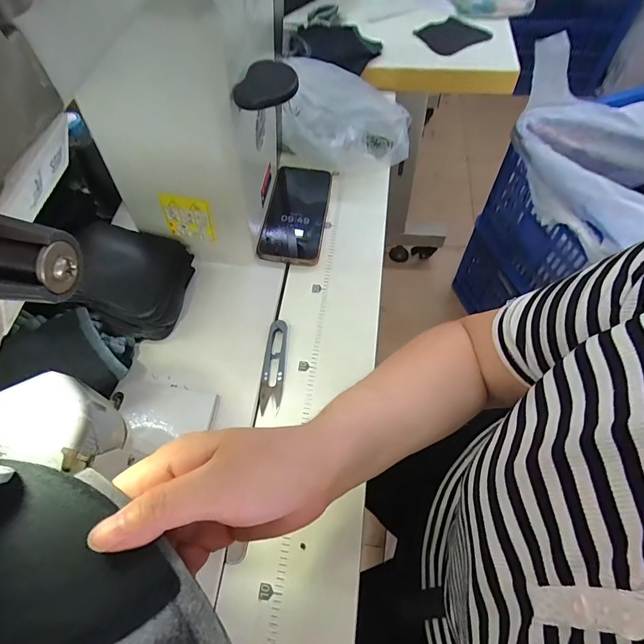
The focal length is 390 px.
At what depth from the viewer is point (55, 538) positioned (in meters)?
0.17

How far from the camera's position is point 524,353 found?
274mm

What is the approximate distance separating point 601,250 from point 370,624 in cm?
72.5

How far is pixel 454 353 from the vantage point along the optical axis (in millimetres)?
335

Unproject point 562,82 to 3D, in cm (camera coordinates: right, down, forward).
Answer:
(53.6, -53.4, 86.6)

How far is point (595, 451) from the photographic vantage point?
0.609 ft

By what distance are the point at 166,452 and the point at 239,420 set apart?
18.7 cm

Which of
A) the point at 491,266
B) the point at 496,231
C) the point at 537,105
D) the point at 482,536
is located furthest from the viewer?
the point at 491,266

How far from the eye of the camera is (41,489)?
183 mm

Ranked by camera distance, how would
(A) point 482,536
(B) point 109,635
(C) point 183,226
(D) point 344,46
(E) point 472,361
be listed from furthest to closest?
(D) point 344,46
(C) point 183,226
(E) point 472,361
(A) point 482,536
(B) point 109,635

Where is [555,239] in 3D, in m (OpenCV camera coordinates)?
(0.521, -0.184, 0.868)

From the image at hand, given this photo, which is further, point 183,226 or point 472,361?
point 183,226

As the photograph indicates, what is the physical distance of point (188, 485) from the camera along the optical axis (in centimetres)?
17.8

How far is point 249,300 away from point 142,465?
0.27 meters

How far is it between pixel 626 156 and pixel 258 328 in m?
1.05

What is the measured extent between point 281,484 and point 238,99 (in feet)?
0.90

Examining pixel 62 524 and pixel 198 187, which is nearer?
pixel 62 524

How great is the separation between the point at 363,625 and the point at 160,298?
1.408 feet

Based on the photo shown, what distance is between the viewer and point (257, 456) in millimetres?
189

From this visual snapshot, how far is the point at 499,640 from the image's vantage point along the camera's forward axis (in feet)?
0.66

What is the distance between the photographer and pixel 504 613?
0.667ft

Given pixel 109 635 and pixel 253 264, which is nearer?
pixel 109 635

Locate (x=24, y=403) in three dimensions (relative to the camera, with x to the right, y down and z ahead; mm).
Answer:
(-157, 43, 204)
